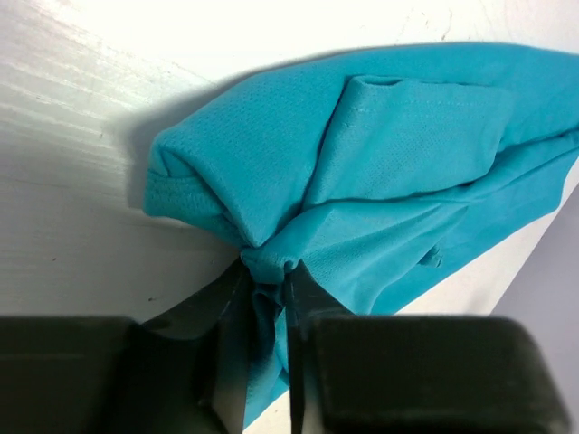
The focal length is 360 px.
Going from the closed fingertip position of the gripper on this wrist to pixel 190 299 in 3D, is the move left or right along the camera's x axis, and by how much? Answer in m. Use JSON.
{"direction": "left", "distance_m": 0.019}

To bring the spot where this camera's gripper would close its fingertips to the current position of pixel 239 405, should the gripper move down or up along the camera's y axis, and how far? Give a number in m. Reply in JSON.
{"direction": "down", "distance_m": 0.034}

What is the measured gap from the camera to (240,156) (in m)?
0.109

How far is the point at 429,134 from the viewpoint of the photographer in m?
0.173

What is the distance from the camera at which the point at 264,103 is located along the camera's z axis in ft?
0.357

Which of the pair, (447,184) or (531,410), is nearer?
(531,410)

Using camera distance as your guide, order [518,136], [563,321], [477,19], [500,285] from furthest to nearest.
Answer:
[563,321] > [500,285] > [518,136] > [477,19]

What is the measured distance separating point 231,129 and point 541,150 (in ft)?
1.051

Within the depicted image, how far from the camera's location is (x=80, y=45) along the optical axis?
78mm

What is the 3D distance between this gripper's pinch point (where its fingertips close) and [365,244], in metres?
0.055

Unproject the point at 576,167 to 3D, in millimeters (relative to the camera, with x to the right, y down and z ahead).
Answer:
(484, -87, 578)

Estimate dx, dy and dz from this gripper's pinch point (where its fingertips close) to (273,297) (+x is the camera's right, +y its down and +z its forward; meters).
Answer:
(0.002, 0.011, -0.018)

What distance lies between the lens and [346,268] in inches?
6.82

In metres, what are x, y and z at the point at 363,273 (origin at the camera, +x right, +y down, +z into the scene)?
(0.045, 0.030, 0.198)

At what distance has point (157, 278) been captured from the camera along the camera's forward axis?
0.125 metres

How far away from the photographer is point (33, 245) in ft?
0.303

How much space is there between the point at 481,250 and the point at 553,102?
139mm

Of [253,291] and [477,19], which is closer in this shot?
[253,291]

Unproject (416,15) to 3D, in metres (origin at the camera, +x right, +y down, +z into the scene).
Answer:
(0.055, -0.085, 0.146)

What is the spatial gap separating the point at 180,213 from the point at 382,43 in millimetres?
104

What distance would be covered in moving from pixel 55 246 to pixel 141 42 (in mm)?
59

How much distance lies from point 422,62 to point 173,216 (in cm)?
12.3

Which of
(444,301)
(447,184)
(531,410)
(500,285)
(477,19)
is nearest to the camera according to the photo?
(531,410)

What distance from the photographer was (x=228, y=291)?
0.324 ft

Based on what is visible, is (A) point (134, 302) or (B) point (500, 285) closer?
(A) point (134, 302)

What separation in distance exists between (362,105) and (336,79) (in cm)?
1.4

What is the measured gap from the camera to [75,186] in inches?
3.63
